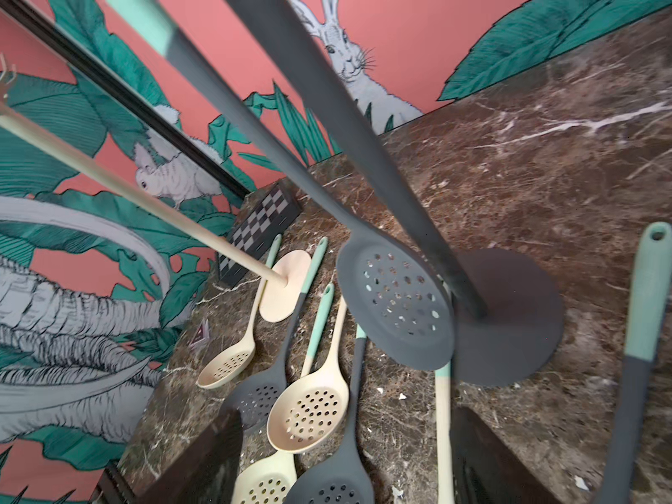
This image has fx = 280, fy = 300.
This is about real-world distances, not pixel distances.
| the spot at (82, 232)–the spot at (649, 461) distance | 36.2 inches |
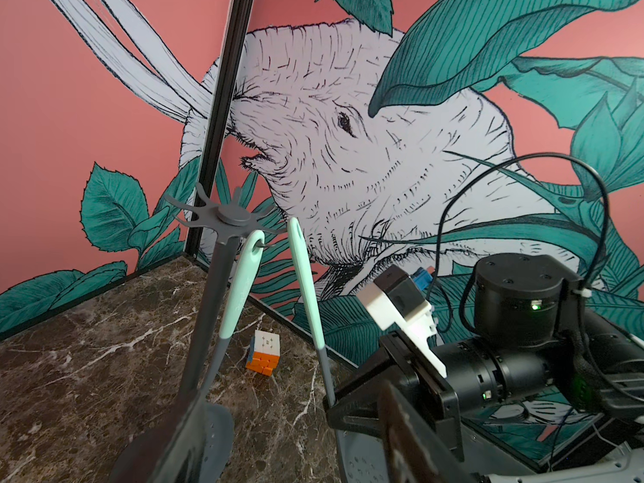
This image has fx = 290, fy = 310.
| the spot at (588, 477)–the spot at (619, 110) distance | 19.4 inches |
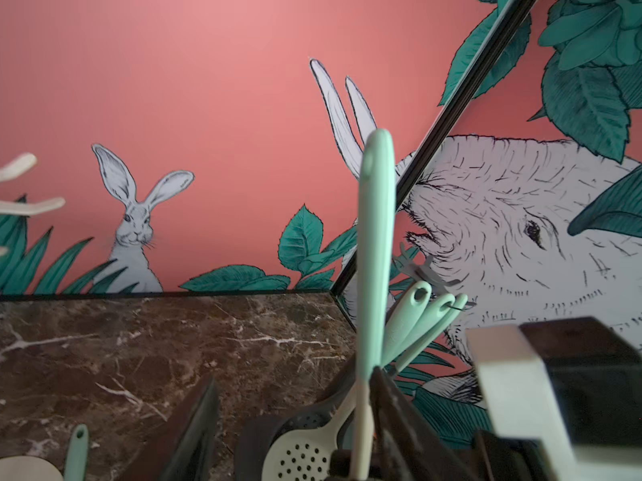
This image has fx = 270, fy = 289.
| the spot at (404, 450)–the spot at (13, 465) distance | 19.4 inches |
